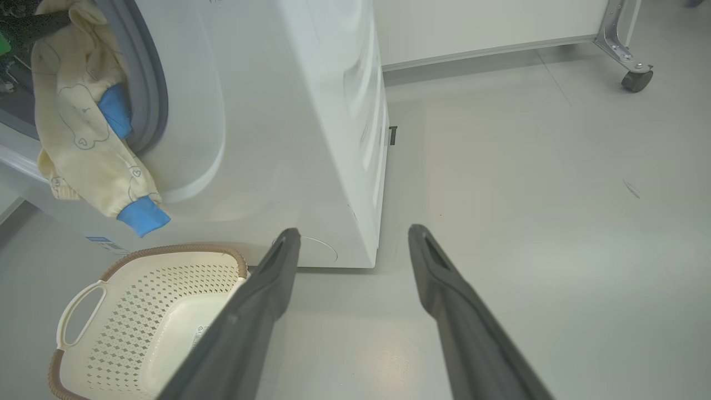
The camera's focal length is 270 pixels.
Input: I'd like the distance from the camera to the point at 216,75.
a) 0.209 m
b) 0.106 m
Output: a)
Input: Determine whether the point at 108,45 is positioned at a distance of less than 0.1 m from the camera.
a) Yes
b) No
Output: b)
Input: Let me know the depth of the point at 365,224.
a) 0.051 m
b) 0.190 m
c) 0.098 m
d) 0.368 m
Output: d)
